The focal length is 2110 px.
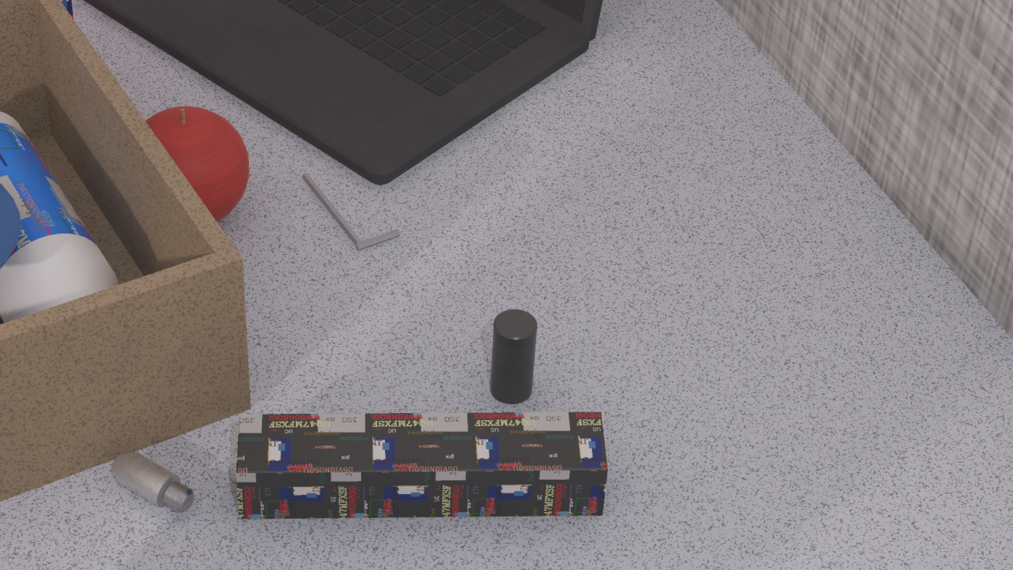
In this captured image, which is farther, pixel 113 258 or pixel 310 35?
pixel 310 35

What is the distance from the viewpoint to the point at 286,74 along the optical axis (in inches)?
57.46

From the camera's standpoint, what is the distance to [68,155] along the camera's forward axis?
1.392 meters

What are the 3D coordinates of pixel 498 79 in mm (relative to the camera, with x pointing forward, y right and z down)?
(1467, -6, -143)

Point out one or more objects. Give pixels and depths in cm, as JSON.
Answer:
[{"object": "box", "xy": [420, 465], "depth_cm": 116.4}, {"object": "hex key", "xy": [344, 223], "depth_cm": 136.1}]

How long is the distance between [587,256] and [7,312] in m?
0.367

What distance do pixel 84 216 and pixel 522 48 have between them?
33.8cm

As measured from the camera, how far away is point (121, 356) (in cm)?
116.1

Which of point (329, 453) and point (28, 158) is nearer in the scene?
point (329, 453)

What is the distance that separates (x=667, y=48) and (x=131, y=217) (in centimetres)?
43.1

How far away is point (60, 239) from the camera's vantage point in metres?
1.234

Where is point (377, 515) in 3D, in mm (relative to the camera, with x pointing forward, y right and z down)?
(1185, -72, 129)

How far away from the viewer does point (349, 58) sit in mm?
1476

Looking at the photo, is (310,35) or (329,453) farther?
(310,35)

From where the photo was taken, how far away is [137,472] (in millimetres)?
1179

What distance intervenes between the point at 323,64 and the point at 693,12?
283 millimetres

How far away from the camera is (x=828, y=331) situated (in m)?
1.314

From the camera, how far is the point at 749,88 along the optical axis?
4.894 feet
